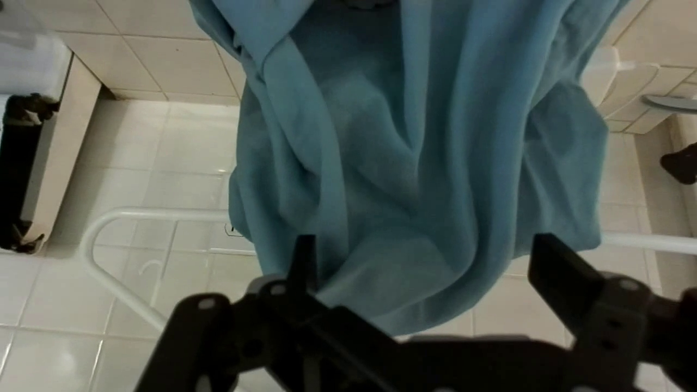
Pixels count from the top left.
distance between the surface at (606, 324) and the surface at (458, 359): 35 mm.
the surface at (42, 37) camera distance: 505 mm.
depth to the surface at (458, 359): 89 mm.
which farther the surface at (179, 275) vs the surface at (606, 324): The surface at (179, 275).
